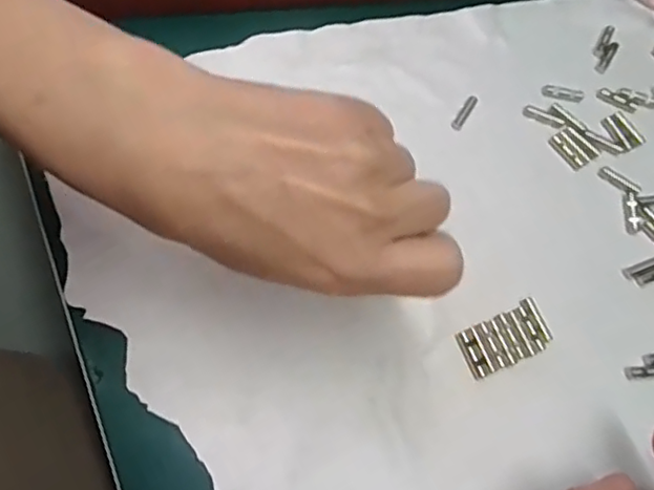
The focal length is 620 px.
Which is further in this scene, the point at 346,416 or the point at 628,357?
the point at 628,357

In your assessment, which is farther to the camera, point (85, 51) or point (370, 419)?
point (370, 419)

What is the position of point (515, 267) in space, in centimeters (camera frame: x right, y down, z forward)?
(8.6, 0.9, 30.0)

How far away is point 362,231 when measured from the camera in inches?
7.59

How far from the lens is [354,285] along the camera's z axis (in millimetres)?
198

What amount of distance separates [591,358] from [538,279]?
3.9 cm

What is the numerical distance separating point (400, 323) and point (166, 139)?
0.15m

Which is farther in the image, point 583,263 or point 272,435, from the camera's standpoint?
point 583,263

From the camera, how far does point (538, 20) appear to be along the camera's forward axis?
0.35m

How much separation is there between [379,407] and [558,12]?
0.24 metres

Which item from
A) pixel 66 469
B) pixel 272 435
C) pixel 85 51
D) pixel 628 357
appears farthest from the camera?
pixel 66 469

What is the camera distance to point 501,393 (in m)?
0.28

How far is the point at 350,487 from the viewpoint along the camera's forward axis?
256 millimetres

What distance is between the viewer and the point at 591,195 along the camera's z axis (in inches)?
12.54

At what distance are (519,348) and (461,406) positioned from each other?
0.122 feet

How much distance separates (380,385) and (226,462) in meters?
0.07

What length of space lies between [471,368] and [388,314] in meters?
0.04

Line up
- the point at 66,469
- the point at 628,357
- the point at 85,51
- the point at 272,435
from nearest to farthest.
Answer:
the point at 85,51 < the point at 272,435 < the point at 628,357 < the point at 66,469

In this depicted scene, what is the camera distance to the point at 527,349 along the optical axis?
0.29 m

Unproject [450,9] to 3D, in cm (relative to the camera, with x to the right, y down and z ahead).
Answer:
(6.9, -13.2, 34.6)

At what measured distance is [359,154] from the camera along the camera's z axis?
191mm

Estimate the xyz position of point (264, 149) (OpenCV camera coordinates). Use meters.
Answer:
(-0.019, -0.029, 0.184)

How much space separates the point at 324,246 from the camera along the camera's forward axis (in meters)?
0.19
